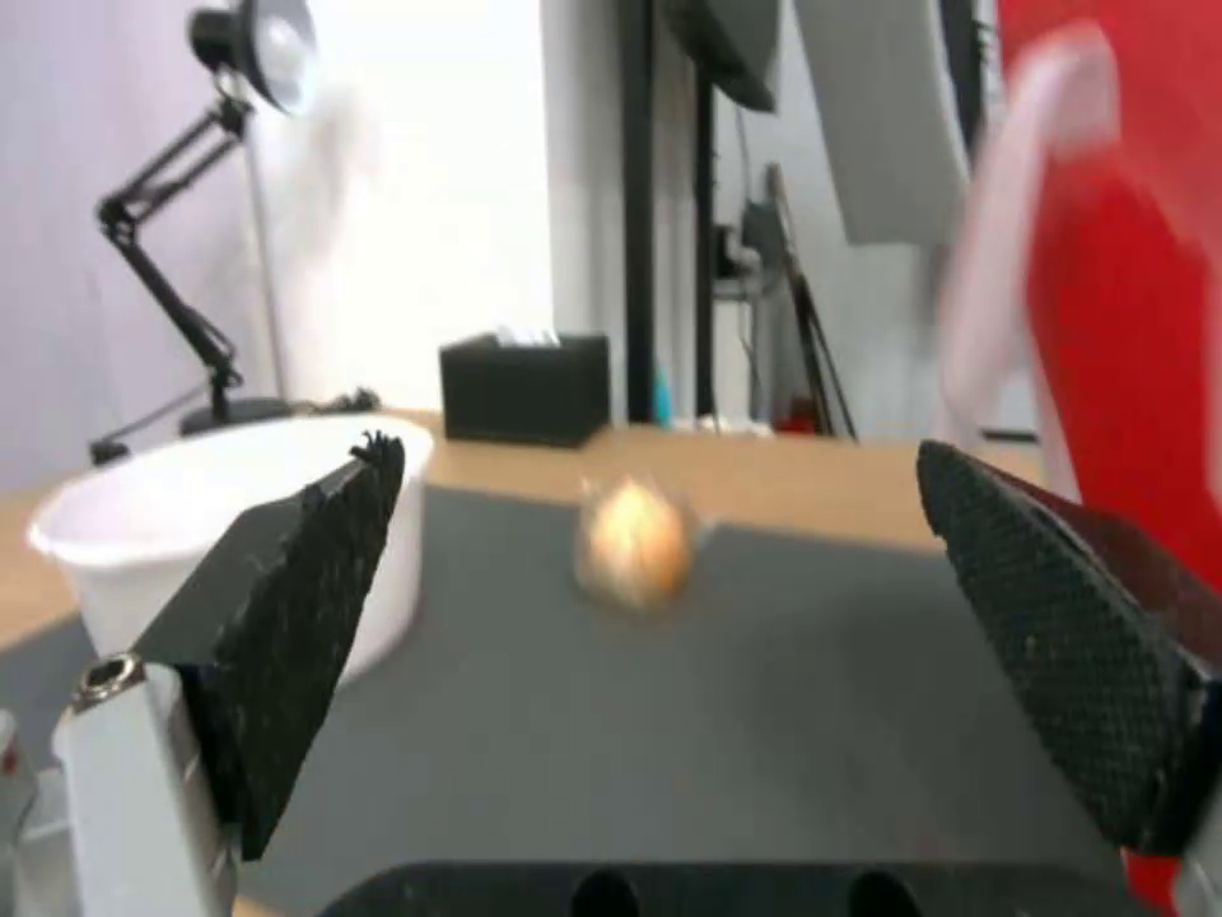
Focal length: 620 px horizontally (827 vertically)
Width-wise, the knotted bag comes in at 9 cm.
Between the knotted bag and the mat, the more distant from the lens is the knotted bag.
Looking through the camera, the bowl is about 48 cm away.
